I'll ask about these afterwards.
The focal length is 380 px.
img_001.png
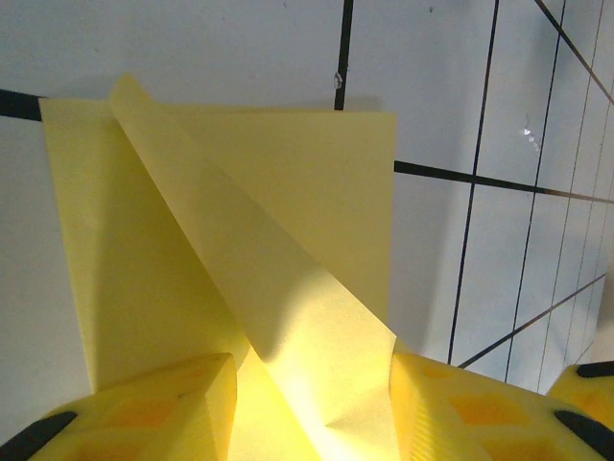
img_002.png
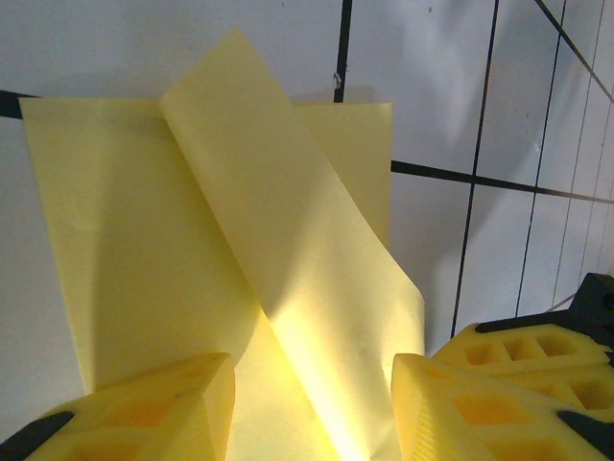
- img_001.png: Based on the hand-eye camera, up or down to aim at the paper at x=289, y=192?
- In the camera picture, the jaws need to travel toward the paper at x=289, y=192 by going up.
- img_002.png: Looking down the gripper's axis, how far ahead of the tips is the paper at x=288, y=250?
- Projected onto the approach axis, the distance from the fingertips to the paper at x=288, y=250 comes to 16mm.
